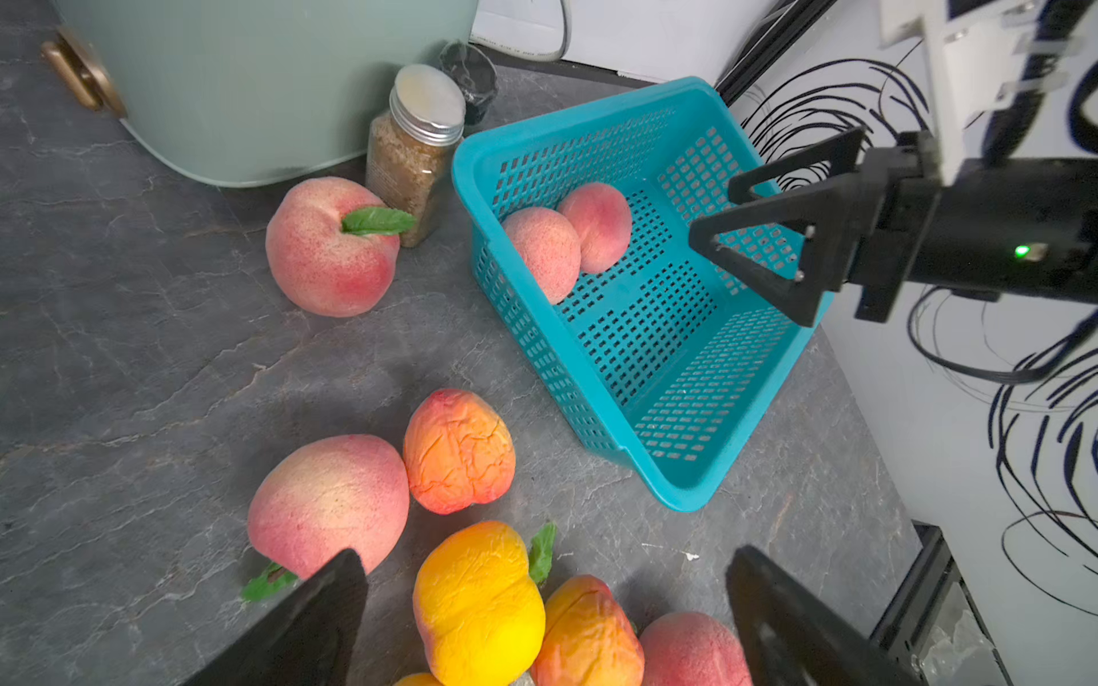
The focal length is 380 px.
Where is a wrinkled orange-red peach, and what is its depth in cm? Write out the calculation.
Position in the image: (457, 451)
Endpoints: (404, 460), (511, 437)
Apparent span = √((511 - 404)² + (460 - 437)²) = 109 px
Real span ≈ 6.5 cm
Distance from the camera = focal length · real span / apparent span = 380 · 6.5 / 109 = 22.7 cm
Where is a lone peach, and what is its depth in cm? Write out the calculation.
Position in the image: (326, 249)
Endpoints: (298, 306), (368, 190)
Apparent span = √((368 - 298)² + (306 - 190)²) = 135 px
Real span ≈ 7.9 cm
Distance from the camera = focal length · real span / apparent span = 380 · 7.9 / 135 = 22.2 cm
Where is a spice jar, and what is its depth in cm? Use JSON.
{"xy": [415, 149], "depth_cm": 23.4}
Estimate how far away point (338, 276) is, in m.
0.219
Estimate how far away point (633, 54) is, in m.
0.565
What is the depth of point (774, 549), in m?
0.407
